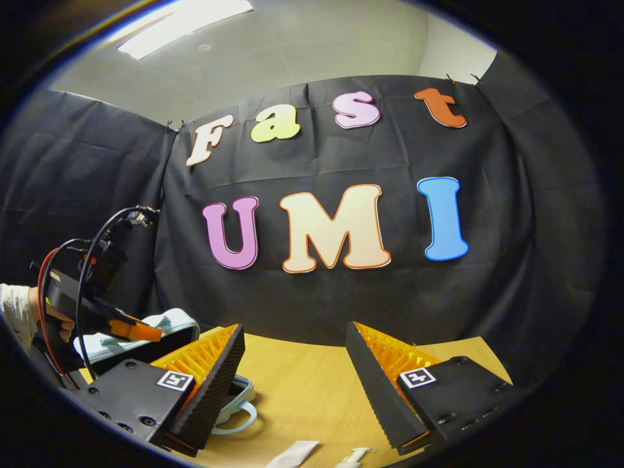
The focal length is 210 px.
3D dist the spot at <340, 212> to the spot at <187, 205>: 76 centimeters
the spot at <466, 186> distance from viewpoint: 58 centimeters
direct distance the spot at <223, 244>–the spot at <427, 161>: 90 centimeters
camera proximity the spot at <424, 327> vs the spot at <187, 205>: the spot at <424, 327>
